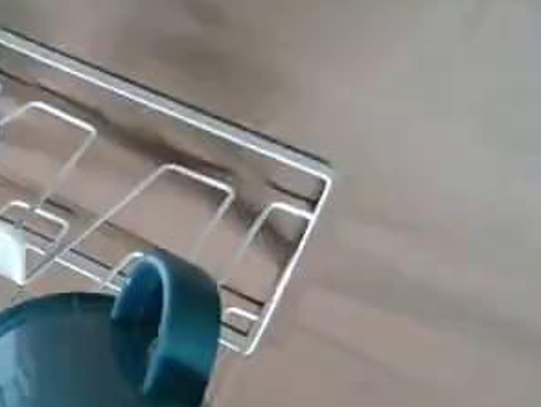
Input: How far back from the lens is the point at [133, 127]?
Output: 41.6 centimeters.
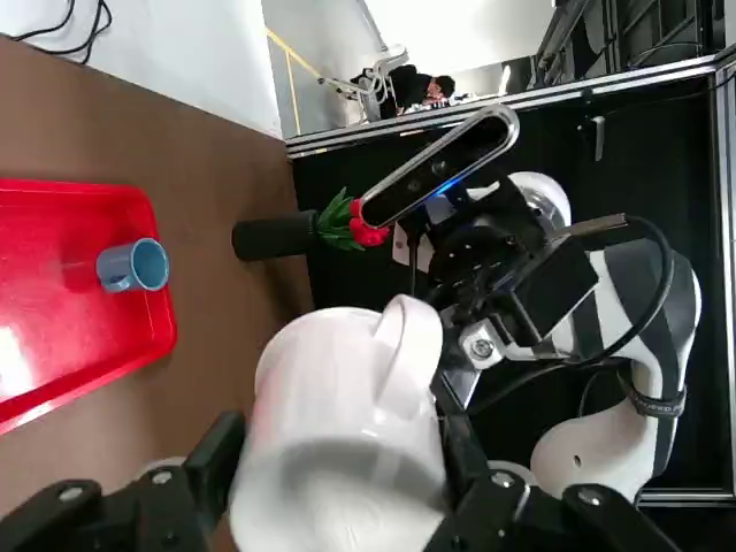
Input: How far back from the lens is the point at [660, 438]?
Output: 44.4 centimeters.
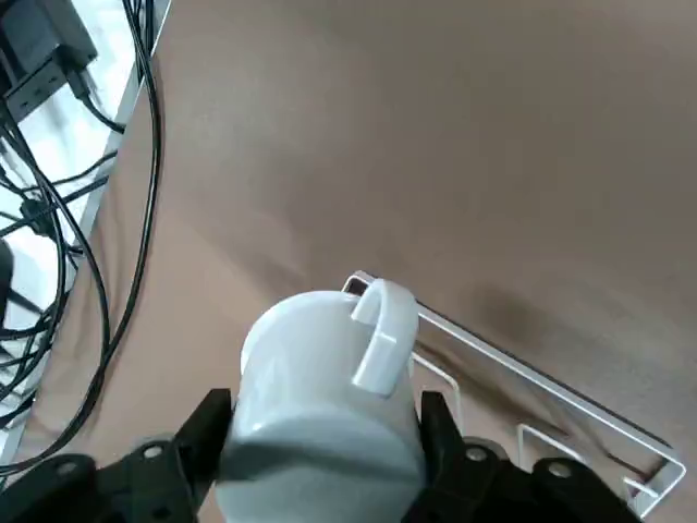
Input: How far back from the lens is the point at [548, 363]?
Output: 26.4 centimeters.
